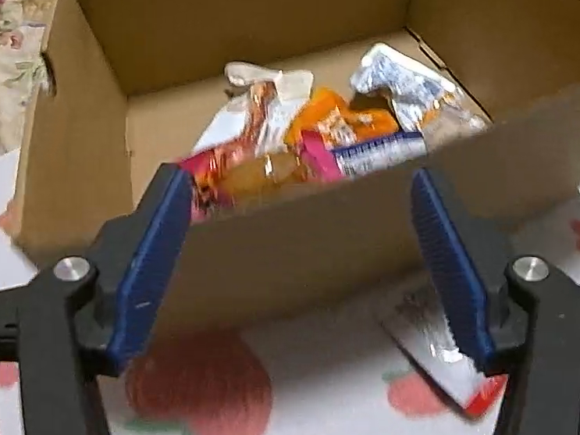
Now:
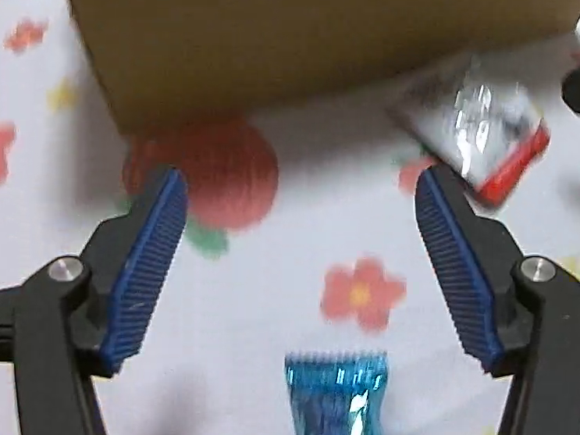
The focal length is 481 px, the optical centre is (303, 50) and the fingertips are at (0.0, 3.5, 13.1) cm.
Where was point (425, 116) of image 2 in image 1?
[414, 336]
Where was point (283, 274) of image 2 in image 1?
out of view
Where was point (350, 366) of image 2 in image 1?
out of view
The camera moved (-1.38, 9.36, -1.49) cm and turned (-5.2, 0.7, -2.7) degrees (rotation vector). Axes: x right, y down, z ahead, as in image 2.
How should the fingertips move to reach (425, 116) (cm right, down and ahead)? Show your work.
Match in image 1: (414, 336)
Lens distortion: too large to triangulate
Estimated depth ≈ 23.7 cm
Right of the camera ≈ 6.2 cm
Down from the camera ≈ 3.4 cm
From the fingertips = (right, down, depth) − fingertips = (6.2, 3.4, 23.7) − (0.0, 3.5, 13.1) = (6.2, -0.1, 10.6) cm
Between the fingers? no
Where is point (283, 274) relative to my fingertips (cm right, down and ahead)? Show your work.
Match in image 1: out of view, so can't triangulate
Estimated depth ≈ 18.6 cm
Right of the camera ≈ -0.8 cm
Down from the camera ≈ 9.4 cm
From the fingertips = (right, down, depth) − fingertips = (-0.8, 9.4, 18.6) − (0.0, 3.5, 13.1) = (-0.8, 5.9, 5.5) cm
Between the fingers? no
